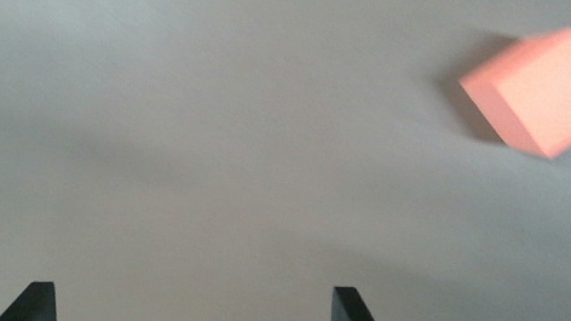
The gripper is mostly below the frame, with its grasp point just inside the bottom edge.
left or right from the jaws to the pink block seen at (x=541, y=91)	Right.
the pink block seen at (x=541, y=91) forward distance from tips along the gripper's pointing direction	15.1 centimeters.
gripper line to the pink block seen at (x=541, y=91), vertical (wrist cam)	7.6 centimeters up.
